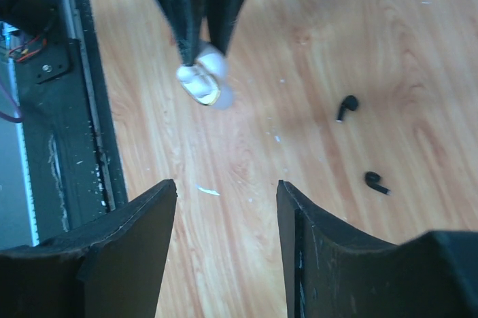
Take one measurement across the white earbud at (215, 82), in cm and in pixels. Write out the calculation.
Physical size ≈ 4.1 cm
Edges: (194, 64), (232, 97)
Apparent size = √((232 − 194)² + (97 − 64)²) = 50 px
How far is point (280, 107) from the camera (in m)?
0.350
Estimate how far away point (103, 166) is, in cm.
40.9
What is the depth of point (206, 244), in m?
0.356
